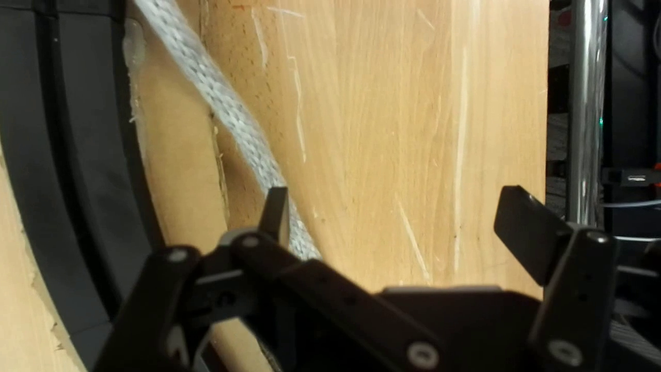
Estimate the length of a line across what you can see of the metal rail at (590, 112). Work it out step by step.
Real size ≈ 2.7 cm
Opposite edges: (569, 112), (603, 113)
Apparent size = √((603 - 569)² + (113 - 112)²) = 34 px
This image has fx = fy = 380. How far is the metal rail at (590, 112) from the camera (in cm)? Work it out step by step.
Distance = focal length × real size / apparent size = 380 × 2.7 / 34 = 30.2 cm
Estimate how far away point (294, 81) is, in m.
0.287
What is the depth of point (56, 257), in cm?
22.2
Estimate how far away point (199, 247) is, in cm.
24.5
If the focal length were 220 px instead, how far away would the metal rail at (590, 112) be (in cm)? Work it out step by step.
Distance = focal length × real size / apparent size = 220 × 2.7 / 34 = 17.5 cm
